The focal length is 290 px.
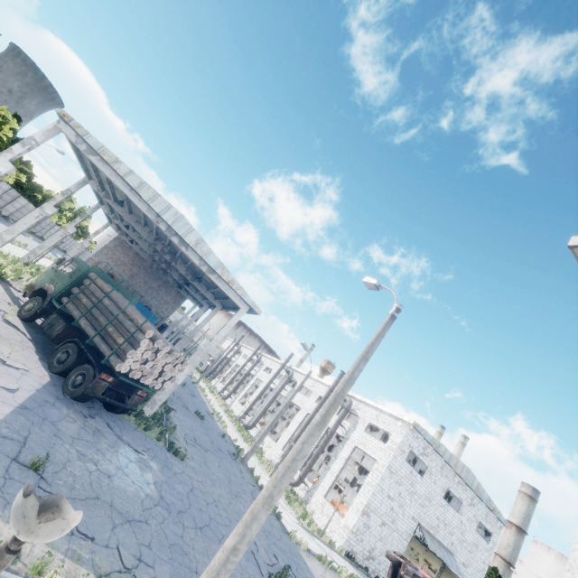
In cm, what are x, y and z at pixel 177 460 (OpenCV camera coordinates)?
(-514, 789, 1333)

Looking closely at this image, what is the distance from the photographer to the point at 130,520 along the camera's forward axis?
754cm

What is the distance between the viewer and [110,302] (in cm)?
1248

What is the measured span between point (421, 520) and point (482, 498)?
27.2 feet

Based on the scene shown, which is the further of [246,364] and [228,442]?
[246,364]

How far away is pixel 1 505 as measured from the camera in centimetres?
530

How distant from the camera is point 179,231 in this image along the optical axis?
52.4 ft

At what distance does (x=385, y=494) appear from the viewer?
2350cm

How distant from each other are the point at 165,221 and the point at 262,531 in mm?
16275

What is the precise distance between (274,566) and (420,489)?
63.9 feet

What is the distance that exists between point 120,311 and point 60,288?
4658 mm

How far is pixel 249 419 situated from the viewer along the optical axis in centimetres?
4303

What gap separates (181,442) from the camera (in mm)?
15984

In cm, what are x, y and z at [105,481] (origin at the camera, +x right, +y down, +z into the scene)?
(-515, 541, 810)

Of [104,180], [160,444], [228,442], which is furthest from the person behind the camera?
[228,442]

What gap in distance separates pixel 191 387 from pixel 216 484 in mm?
24500

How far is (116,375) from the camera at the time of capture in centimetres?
1090

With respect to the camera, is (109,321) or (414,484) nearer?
(109,321)

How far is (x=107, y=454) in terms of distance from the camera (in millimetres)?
9328

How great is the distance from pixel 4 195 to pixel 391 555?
2214 inches

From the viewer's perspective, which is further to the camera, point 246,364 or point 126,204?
point 246,364

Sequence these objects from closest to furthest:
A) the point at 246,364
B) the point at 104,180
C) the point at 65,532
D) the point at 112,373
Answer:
the point at 65,532 → the point at 112,373 → the point at 104,180 → the point at 246,364

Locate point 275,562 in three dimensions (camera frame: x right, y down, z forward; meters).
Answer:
(-0.54, 11.21, 11.86)
